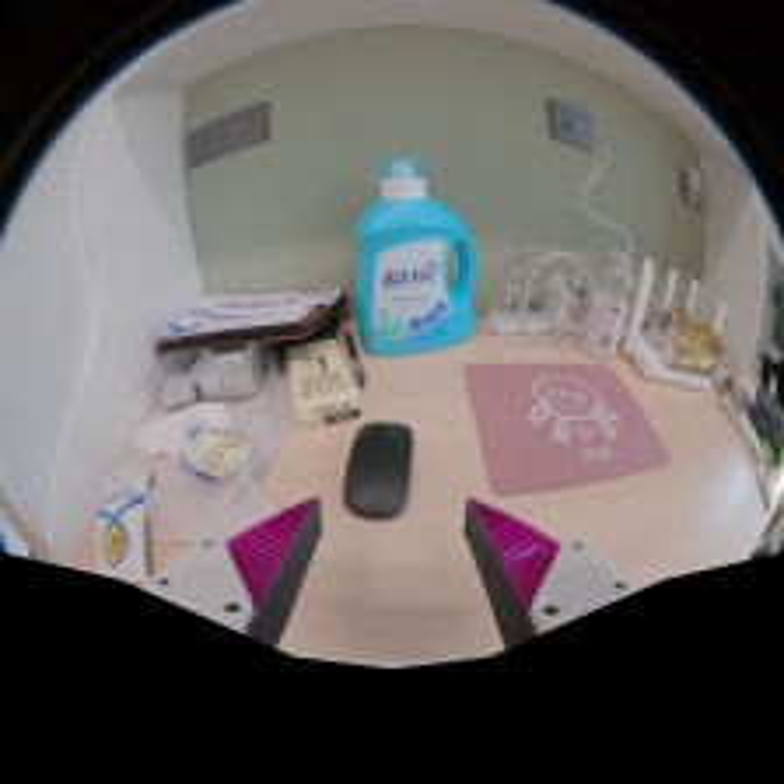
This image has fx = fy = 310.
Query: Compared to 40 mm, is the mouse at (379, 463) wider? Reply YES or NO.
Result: YES
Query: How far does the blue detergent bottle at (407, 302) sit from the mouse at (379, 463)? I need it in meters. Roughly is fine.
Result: 0.22
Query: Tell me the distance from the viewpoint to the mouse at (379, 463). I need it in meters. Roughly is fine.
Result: 0.27
